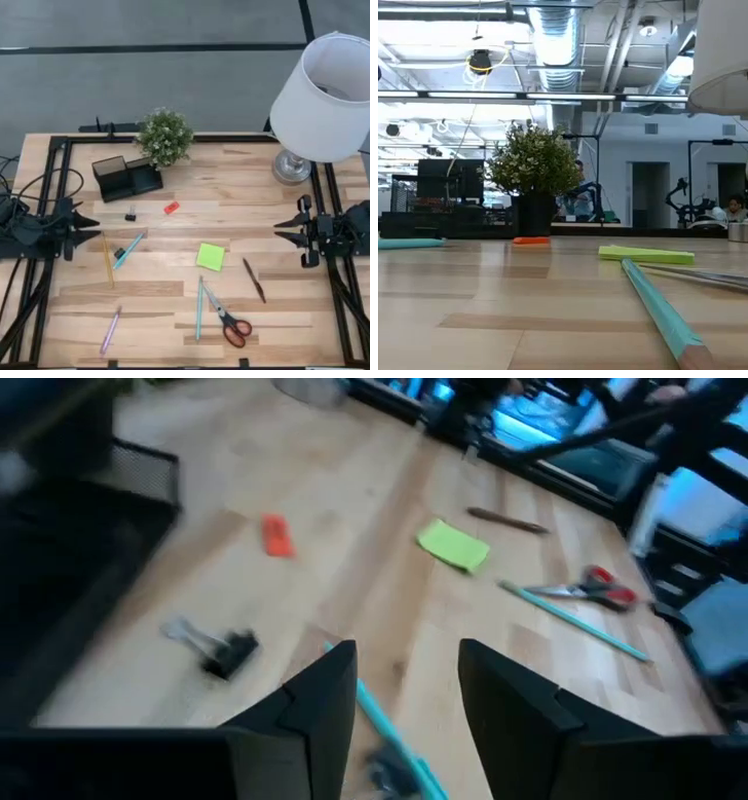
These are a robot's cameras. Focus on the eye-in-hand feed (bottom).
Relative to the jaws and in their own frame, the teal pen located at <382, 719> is 0.7 cm to the left, 10.2 cm down and 10.2 cm forward.
